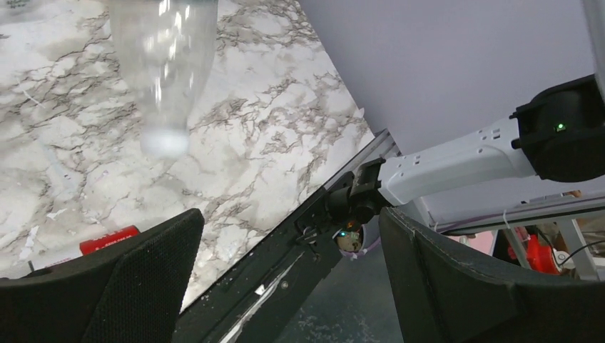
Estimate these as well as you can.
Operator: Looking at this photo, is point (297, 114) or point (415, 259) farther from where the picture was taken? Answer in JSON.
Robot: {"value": "point (297, 114)"}
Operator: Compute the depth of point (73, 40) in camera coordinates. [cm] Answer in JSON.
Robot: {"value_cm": 38.9}
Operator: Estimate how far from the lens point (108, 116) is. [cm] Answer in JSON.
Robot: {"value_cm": 39.1}
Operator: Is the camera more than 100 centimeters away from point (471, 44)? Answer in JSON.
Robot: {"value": false}
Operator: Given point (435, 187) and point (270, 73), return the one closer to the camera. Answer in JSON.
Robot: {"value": "point (435, 187)"}
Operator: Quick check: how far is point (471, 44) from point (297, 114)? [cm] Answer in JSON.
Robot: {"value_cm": 36.9}
